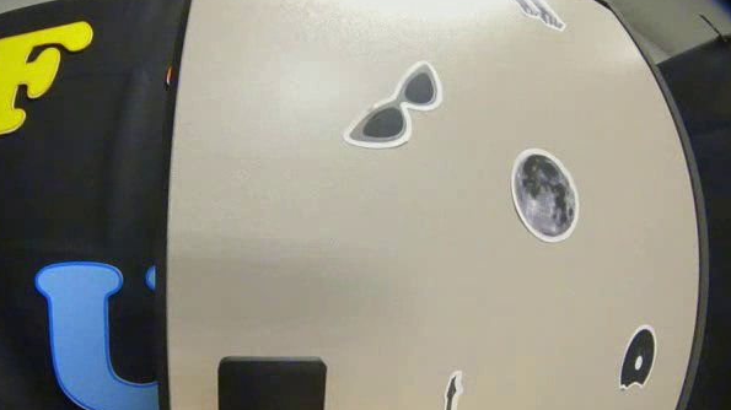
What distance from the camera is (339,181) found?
0.16 meters

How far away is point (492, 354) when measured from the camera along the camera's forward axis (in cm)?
16.2

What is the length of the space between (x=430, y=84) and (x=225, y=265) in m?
0.13

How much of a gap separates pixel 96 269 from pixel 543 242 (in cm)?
62.7

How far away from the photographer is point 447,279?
16.2cm

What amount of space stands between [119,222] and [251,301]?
0.55 meters

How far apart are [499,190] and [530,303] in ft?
0.20

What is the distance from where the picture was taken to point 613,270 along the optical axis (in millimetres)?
191

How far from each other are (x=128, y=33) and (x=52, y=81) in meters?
0.19

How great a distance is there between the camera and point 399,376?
0.483 feet

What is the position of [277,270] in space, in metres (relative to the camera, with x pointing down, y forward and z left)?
(0.027, 0.144, 0.032)

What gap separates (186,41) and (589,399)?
0.28 metres

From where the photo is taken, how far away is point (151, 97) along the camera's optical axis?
0.63 m

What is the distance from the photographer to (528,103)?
199mm

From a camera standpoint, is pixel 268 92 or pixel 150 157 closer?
pixel 268 92

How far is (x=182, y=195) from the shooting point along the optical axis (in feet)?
0.47

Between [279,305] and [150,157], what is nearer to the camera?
[279,305]

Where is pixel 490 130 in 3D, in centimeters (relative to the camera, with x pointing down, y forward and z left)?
(-4.3, 18.6, -6.1)

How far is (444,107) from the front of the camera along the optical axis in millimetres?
182

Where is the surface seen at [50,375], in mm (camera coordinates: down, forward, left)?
(302, 463, 522)
